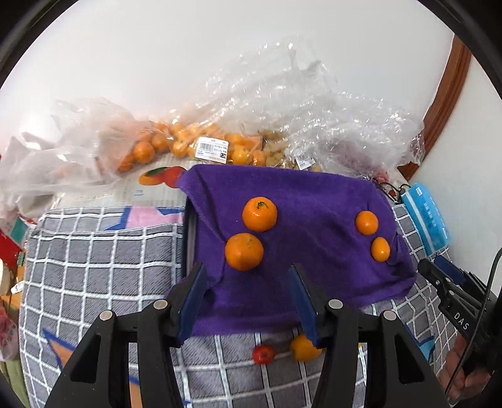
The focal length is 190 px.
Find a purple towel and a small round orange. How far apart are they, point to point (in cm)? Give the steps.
Purple towel: pixel (314, 231), depth ≈ 26.1 cm
Small round orange: pixel (243, 248), depth ≈ 19.7 cm
Gap across the image ≈ 9.9 cm
Depth gap = 26.1 - 19.7 = 6.4 cm
Straight-line distance = √(gap across the image² + depth gap²) = √(9.9² + 6.4²) = 11.8 cm
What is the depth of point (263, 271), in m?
0.216
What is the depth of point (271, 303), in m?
0.195
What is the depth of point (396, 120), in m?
0.179
